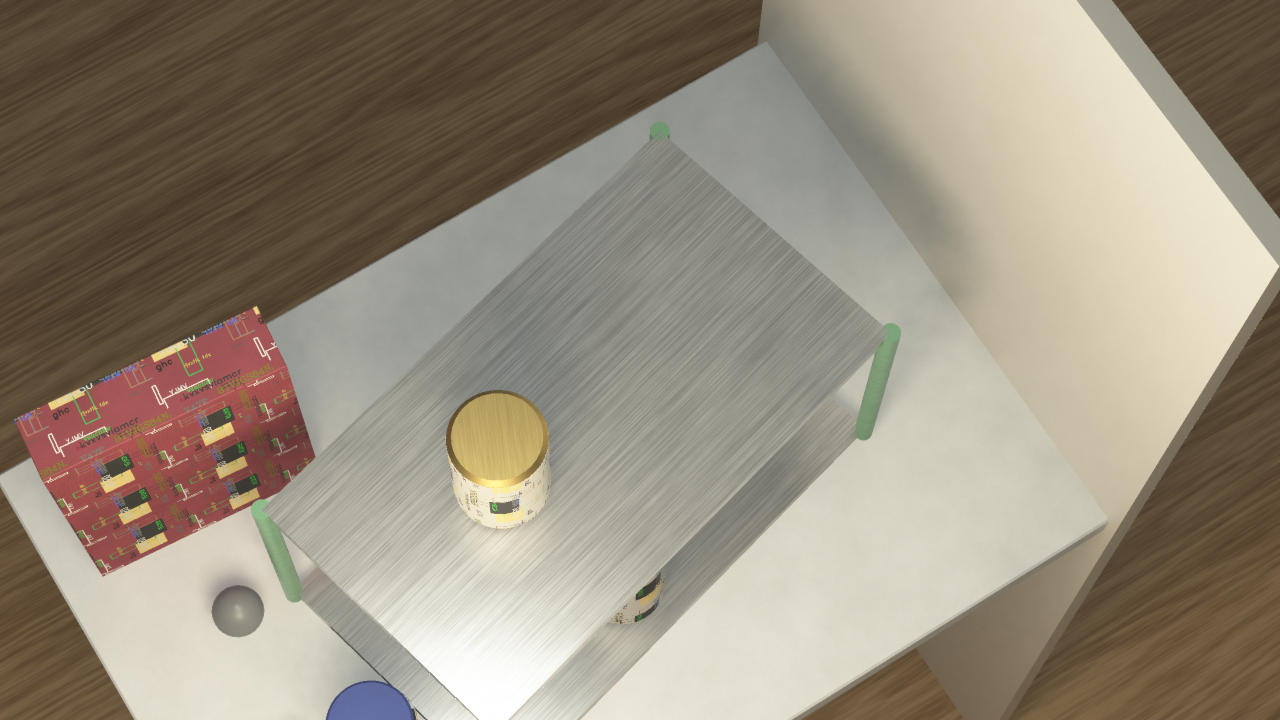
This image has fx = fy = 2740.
is the spot at pixel (801, 463) further away than 130 cm from cam Answer: yes
Can you tell how far the ball at (237, 611) is from the camera? (in centimetres) Number only. Answer: 223
depth from camera for the box at (171, 441)
(in centimetres) Number only. Answer: 209
Which has more distance from the camera: the spot at pixel (159, 495) or the spot at pixel (117, 252)? Answer: spot at pixel (117, 252)
Depth reading at the can at (499, 458)? (in centimetres) Number only. Answer: 195
How far does the camera sit from the spot at pixel (671, 569)? (in centimetres) Number only. Answer: 227
What's the distance to the spot at pixel (316, 546) from the camera position? (in centimetres) Number only. Answer: 204
